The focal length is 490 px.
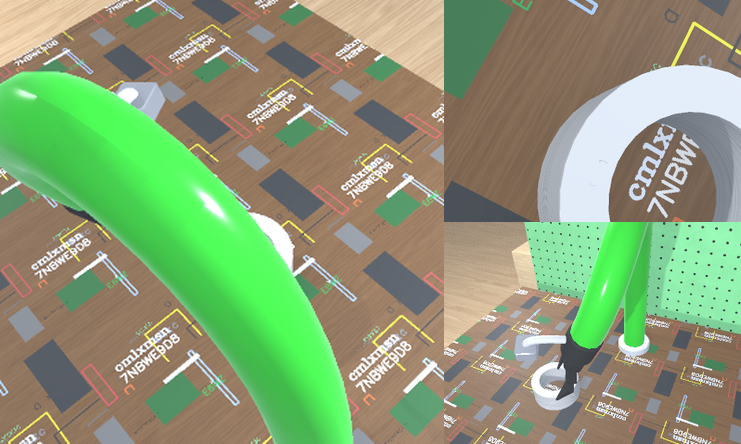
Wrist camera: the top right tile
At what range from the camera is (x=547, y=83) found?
0.24m

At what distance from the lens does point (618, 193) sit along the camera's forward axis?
0.793 ft

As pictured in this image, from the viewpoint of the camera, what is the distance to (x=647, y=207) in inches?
9.65

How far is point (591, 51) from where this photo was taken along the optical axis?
0.806 feet

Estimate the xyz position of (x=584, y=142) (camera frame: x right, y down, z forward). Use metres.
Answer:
(-0.003, 0.012, 0.190)

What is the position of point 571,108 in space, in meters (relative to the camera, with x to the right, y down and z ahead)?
(-0.010, -0.001, 0.240)

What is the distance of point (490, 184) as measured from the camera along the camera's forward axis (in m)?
0.22

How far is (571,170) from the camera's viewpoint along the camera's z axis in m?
0.19

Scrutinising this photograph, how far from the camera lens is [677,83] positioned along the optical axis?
0.20 m

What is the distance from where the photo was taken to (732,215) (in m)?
0.24

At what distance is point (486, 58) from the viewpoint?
23.0 cm

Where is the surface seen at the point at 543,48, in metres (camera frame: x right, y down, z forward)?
(-0.024, -0.030, 0.239)
